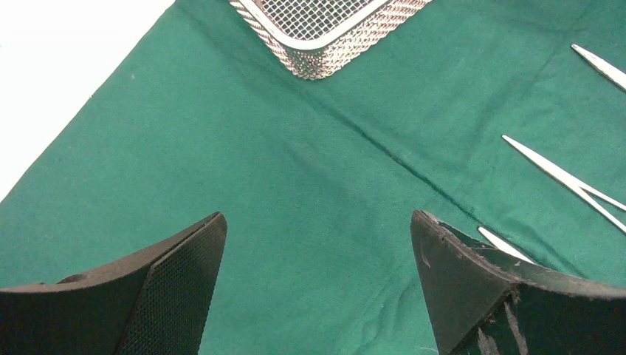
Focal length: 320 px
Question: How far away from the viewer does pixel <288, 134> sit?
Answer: It's 262 mm away.

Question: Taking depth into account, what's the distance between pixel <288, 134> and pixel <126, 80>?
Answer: approx 157 mm

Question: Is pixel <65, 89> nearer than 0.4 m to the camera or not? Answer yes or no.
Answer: Yes

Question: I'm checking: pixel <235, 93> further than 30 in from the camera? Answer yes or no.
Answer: No

